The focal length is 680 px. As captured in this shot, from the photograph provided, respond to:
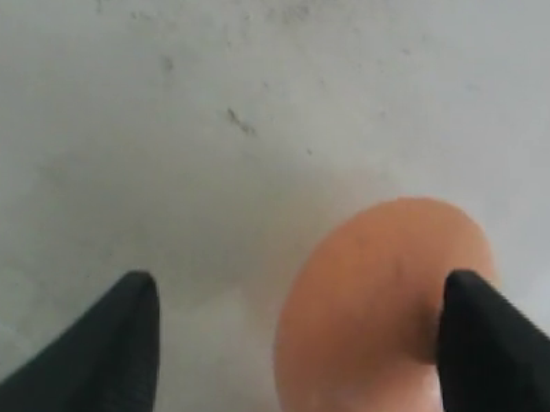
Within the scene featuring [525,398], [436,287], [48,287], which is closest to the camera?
[525,398]

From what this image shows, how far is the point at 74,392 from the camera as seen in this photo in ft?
0.273

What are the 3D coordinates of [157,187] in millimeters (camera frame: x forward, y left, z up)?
(160, 27, 4)

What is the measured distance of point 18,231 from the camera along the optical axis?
0.514 feet

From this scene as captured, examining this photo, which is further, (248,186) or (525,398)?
(248,186)

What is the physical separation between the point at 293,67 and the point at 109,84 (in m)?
0.043

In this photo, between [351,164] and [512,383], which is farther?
[351,164]

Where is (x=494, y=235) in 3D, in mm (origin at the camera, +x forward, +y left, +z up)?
(176, -57, -8)

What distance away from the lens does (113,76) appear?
0.154 metres

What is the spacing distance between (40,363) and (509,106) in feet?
0.422

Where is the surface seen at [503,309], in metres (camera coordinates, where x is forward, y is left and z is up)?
(0.100, -0.034, -0.015)

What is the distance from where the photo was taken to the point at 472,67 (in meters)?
0.167

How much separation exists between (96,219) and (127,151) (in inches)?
0.66

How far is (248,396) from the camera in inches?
6.81

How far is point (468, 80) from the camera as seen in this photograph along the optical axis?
168 millimetres

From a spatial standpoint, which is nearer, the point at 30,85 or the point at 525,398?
the point at 525,398

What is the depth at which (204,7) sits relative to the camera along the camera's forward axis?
155 mm

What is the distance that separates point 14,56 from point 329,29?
0.235 ft

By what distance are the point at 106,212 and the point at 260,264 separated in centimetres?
3.8

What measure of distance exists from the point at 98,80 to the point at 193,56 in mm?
22

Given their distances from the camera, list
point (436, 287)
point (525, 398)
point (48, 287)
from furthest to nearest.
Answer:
point (48, 287) → point (436, 287) → point (525, 398)

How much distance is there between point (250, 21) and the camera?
0.157m

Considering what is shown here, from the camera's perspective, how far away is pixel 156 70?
0.155m
